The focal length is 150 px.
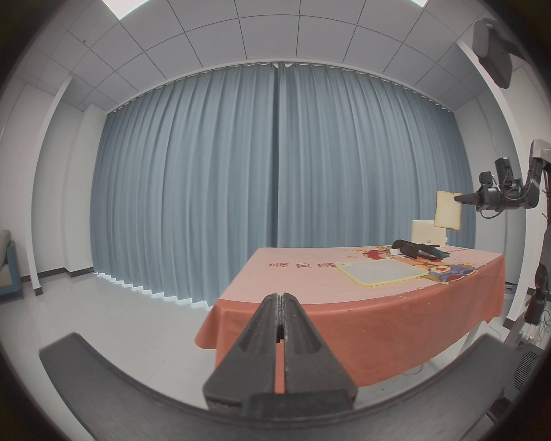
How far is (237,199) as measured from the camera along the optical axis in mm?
1315

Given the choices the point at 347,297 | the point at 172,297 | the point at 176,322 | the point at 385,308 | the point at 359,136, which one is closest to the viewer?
the point at 385,308

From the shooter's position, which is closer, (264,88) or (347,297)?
(347,297)

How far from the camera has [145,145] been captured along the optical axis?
1.346 meters

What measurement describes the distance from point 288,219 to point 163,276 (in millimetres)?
1473

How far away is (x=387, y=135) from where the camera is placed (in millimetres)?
1276

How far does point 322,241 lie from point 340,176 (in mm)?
617

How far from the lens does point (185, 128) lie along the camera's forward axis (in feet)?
4.369

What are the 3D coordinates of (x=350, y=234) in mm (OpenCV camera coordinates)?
(687, 135, 1290)

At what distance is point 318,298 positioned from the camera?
0.271 m

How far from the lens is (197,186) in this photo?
52.49 inches

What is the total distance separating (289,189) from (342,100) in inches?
48.93

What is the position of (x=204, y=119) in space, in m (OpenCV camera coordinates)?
(-0.766, -1.090, 1.326)

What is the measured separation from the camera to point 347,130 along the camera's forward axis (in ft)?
4.255

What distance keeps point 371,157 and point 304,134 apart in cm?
72.3

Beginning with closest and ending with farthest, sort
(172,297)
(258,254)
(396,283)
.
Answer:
(396,283) < (258,254) < (172,297)

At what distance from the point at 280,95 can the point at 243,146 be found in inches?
27.79

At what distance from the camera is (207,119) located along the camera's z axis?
1.320m

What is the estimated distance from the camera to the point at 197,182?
52.58 inches

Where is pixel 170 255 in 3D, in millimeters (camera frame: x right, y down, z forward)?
(-1104, 364, 1349)

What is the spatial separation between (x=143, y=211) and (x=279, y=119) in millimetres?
1769

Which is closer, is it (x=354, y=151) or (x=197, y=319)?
(x=197, y=319)

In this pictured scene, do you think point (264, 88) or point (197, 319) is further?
point (264, 88)
